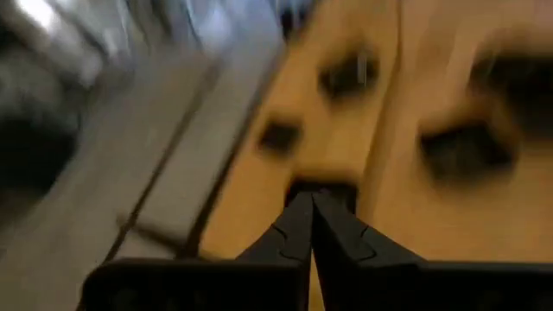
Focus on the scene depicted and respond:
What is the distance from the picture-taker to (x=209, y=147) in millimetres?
1652

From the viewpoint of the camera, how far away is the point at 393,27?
1.734 ft

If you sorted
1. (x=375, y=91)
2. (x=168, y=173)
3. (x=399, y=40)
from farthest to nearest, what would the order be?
(x=168, y=173), (x=399, y=40), (x=375, y=91)

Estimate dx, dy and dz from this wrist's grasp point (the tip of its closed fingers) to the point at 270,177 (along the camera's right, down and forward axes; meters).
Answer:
(-0.024, 0.011, 0.321)

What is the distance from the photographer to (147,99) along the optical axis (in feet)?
7.016

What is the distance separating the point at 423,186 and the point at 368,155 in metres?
0.082

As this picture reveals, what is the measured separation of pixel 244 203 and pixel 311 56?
0.294 metres

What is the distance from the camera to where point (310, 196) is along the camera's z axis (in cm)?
10.0

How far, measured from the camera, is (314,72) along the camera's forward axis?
490 millimetres

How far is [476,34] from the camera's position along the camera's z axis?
0.455 meters

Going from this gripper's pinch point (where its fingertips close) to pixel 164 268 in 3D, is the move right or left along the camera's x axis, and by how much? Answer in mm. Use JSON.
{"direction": "left", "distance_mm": 24}

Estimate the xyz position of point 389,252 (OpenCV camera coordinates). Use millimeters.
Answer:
(24, 21, 61)

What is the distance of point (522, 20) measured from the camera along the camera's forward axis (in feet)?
1.434

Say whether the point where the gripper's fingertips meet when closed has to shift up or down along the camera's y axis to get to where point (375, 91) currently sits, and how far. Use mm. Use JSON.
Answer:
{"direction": "up", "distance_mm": 119}

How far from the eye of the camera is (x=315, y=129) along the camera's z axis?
1.396 feet

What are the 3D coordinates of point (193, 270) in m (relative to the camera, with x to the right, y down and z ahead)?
(-0.010, 0.014, 0.034)

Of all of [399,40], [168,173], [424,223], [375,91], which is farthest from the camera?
[168,173]

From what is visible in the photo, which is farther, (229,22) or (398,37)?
(229,22)

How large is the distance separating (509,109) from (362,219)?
0.244 m

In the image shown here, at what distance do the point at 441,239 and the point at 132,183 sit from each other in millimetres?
1766

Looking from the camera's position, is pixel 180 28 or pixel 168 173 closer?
pixel 168 173

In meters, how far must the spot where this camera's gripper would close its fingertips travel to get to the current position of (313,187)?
0.278

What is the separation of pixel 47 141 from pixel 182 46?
123.3 cm

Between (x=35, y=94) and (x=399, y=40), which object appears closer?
(x=399, y=40)

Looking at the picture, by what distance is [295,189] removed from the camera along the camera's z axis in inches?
15.41

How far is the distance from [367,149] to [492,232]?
16.9 cm

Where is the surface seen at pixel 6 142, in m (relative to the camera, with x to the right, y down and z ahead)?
(-1.718, -0.101, 1.743)
